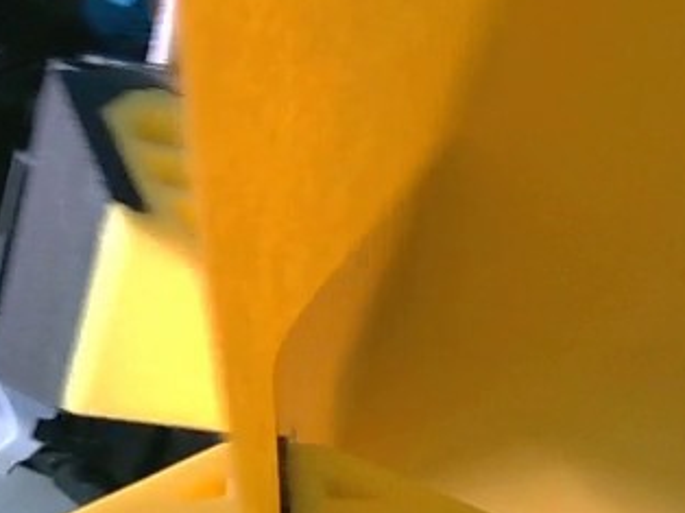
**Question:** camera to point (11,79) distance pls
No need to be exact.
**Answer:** around 24 centimeters

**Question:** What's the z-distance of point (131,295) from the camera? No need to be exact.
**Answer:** around 12 centimeters

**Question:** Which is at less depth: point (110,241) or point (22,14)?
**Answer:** point (110,241)

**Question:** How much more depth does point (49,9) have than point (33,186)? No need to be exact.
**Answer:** around 8 centimeters

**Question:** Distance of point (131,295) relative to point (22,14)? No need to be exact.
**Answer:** around 14 centimeters

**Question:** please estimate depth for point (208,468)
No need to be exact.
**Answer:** around 8 centimeters

